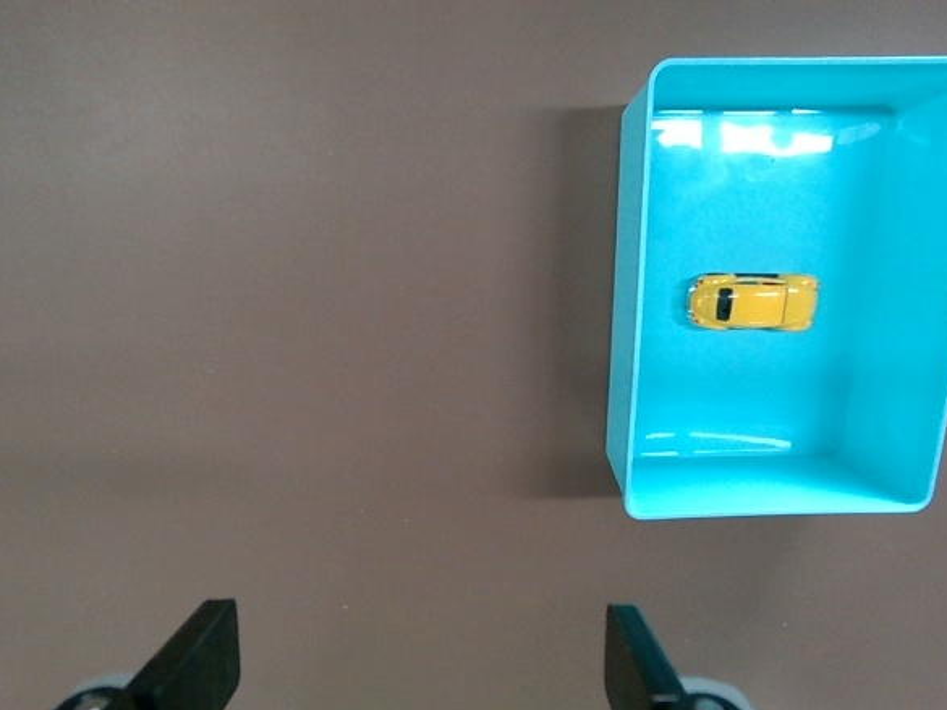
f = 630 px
- lateral move to align with the tiny yellow toy car: right by 0.22 m
- the tiny yellow toy car forward distance from tips along the tool axis: 0.35 m
